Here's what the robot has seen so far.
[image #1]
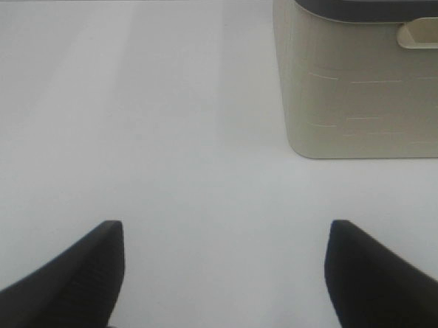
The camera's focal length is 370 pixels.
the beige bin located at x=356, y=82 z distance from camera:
0.305 metres
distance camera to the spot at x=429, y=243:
0.338 metres
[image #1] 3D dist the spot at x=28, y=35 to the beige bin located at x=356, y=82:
0.454 metres
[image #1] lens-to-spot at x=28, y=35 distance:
0.522 metres
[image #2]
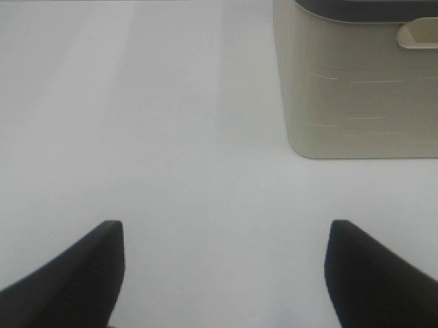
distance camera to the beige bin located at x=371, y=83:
0.305 metres
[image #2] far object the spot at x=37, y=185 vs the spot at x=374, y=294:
the spot at x=37, y=185
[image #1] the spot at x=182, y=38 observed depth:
0.521 metres
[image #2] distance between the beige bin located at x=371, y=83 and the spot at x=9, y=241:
0.345 metres
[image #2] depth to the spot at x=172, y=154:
0.400 metres
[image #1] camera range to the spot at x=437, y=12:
0.250 metres
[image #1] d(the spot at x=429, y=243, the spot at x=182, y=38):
0.394 metres
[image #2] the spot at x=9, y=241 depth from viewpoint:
0.341 metres
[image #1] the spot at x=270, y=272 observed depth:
0.323 metres
